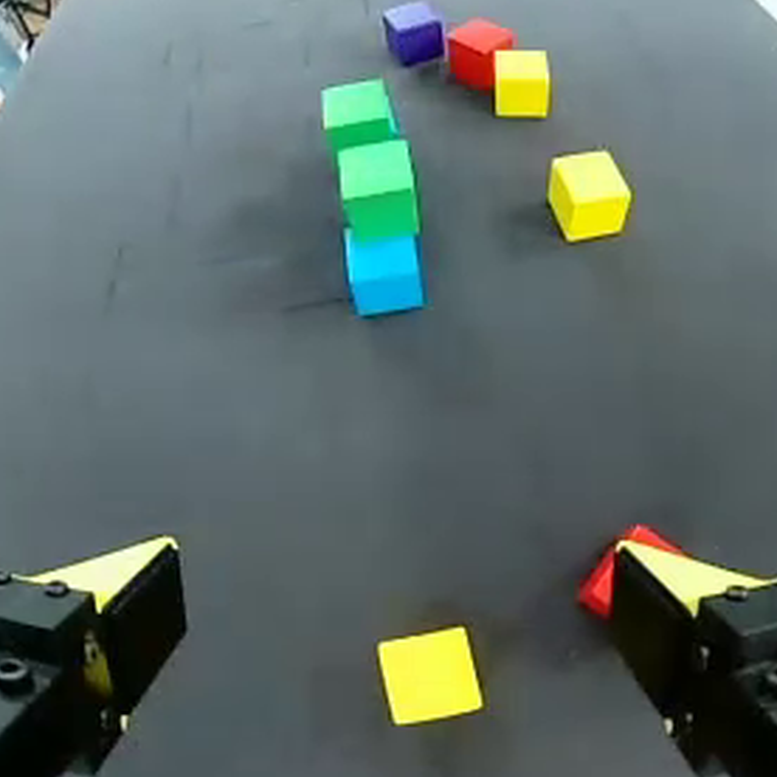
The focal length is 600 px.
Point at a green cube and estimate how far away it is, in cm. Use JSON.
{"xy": [375, 173], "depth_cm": 24.1}
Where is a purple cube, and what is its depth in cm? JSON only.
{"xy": [412, 26], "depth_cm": 34.0}
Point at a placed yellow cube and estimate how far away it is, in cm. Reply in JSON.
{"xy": [525, 83], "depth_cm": 30.7}
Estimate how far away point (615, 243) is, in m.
0.282
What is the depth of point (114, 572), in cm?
8.9
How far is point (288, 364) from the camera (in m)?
0.271
